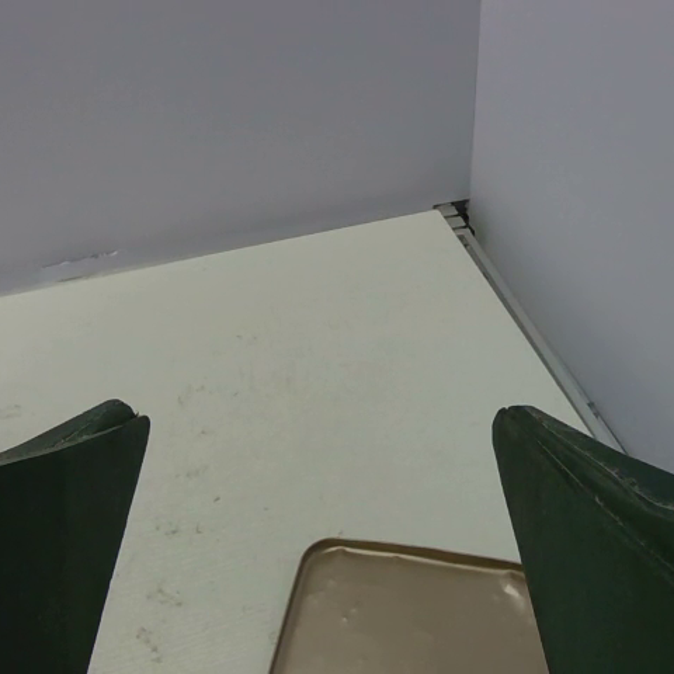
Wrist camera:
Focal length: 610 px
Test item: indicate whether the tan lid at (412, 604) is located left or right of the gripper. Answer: Right
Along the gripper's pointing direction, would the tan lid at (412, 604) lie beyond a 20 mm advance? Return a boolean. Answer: True
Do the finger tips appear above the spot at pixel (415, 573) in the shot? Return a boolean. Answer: True
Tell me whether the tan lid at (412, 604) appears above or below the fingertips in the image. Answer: Below
